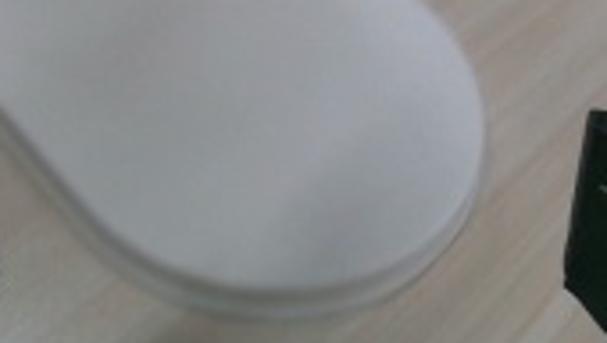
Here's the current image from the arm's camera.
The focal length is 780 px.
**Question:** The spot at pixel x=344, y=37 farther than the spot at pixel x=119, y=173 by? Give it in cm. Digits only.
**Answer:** 3.5

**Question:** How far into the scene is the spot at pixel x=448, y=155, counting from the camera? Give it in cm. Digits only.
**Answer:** 18.0

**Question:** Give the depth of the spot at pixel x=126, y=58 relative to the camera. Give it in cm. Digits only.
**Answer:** 17.7

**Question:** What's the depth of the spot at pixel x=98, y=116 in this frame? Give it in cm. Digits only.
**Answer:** 16.6

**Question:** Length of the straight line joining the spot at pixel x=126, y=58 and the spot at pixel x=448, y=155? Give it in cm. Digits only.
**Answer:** 7.7

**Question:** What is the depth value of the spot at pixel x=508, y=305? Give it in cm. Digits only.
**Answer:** 16.1

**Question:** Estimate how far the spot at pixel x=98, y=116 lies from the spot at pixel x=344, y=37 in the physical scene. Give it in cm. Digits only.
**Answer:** 6.6

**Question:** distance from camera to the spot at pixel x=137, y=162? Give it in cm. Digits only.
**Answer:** 16.2

